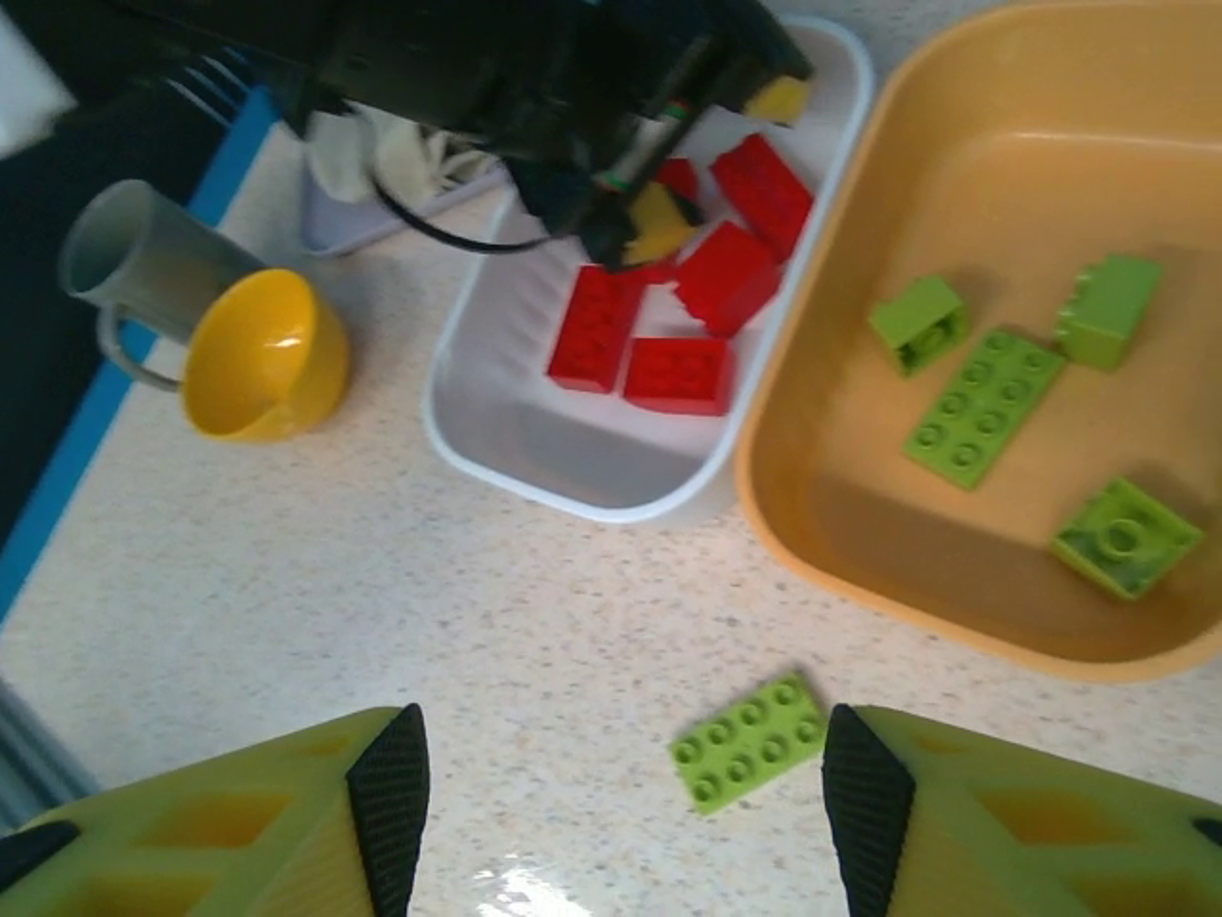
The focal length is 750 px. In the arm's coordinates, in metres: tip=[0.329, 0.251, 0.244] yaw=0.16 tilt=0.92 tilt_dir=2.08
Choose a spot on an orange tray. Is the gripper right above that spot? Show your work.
Orange tray: pixel (1032, 170)
Where the gripper would land: (875, 758)
Offset right in the image: about 0.102 m
Offset up in the image: about 0.240 m
Image right, in the arm's axes = (cos(yaw), sin(yaw)) = (cos(0.16), sin(0.16)) = (0.987, 0.159)
Image up, in the arm's axes = (-sin(yaw), cos(yaw)) = (-0.159, 0.987)
Move = offset right * image right + offset up * image up = 0.102 * (0.987, 0.159) + 0.240 * (-0.159, 0.987) = (0.063, 0.253) m
New position = tip + move = (0.329, 0.251) + (0.063, 0.253) = (0.392, 0.504) m
Distance to move = sqrt(0.063^2 + 0.253^2) = 0.261 m
Lined up (within 0.02 m)? 0.261 >= 0.02, so no
